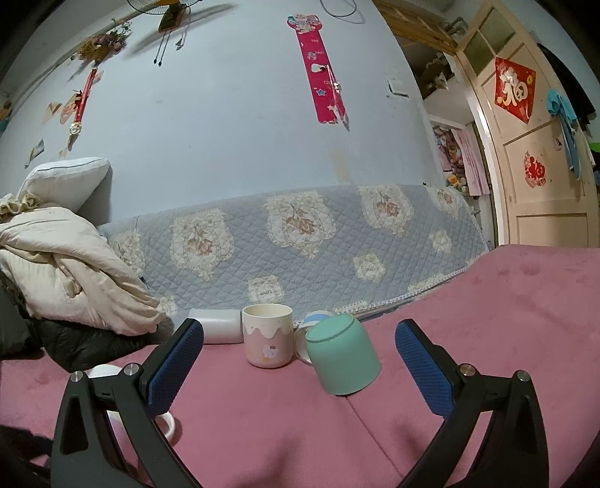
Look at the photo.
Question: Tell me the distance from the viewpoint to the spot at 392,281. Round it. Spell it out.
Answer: Sixty-two centimetres

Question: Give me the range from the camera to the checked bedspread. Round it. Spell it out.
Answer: Not in frame

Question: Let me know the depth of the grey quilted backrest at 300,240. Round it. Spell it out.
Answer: Sixty-four centimetres

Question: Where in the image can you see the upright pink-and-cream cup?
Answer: 267,336

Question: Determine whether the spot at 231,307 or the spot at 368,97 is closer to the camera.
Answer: The spot at 231,307

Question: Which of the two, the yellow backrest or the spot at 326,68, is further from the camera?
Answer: Not in frame

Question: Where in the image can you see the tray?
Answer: Tray not visible

